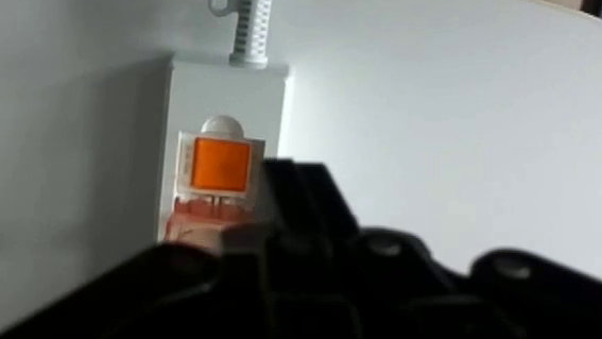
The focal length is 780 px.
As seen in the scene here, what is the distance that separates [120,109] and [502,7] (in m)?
0.163

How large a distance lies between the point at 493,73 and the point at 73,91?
0.177 metres

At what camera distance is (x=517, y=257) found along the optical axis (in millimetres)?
133

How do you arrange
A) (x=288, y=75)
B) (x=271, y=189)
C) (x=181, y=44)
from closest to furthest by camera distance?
(x=271, y=189) → (x=288, y=75) → (x=181, y=44)

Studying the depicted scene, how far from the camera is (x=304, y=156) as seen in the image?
1.120 ft

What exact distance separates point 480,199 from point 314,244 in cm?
22.6

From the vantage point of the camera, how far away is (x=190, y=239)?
307 millimetres

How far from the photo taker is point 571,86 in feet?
1.104

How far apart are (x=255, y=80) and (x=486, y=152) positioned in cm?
10.7

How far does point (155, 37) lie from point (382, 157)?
0.359ft

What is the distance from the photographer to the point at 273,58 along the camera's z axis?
12.99 inches

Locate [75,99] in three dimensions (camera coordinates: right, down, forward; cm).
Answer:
(-9.9, -3.1, 33.4)

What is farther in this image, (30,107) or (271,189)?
(30,107)

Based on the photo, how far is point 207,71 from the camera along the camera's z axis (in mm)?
295

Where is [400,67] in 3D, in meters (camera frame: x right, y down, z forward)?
(0.040, -0.042, 0.333)

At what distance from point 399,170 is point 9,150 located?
0.569 feet

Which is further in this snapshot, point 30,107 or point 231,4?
point 30,107

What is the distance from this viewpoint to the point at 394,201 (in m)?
0.347

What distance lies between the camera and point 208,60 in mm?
313

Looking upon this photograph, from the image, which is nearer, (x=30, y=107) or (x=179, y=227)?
(x=179, y=227)

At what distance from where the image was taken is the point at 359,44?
330mm

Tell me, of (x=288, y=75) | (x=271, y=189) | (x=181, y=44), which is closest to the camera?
(x=271, y=189)

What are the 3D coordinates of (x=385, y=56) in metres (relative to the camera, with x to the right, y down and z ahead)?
(0.034, -0.047, 0.331)
